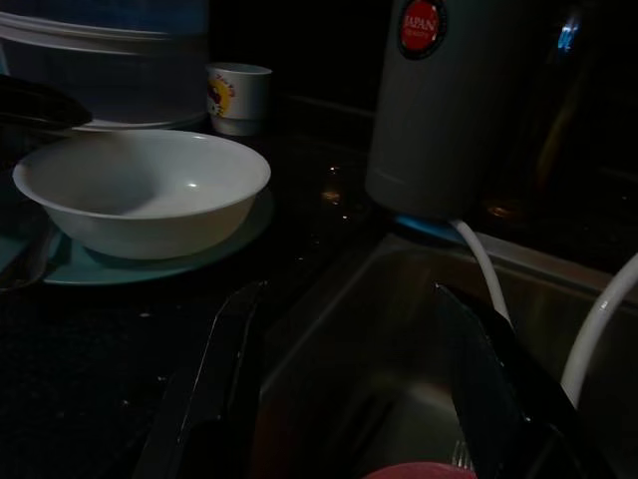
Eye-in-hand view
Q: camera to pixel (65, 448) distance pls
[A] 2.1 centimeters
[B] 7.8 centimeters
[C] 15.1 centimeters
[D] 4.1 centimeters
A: [C] 15.1 centimeters
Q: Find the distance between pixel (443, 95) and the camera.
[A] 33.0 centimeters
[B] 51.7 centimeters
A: [A] 33.0 centimeters
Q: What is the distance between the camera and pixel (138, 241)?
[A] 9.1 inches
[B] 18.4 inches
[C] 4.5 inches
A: [A] 9.1 inches
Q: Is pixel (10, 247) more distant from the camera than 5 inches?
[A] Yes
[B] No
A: [A] Yes
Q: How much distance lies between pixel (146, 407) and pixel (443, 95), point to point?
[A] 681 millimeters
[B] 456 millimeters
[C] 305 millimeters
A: [C] 305 millimeters
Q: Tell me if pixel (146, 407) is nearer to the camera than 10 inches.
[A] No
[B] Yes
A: [B] Yes
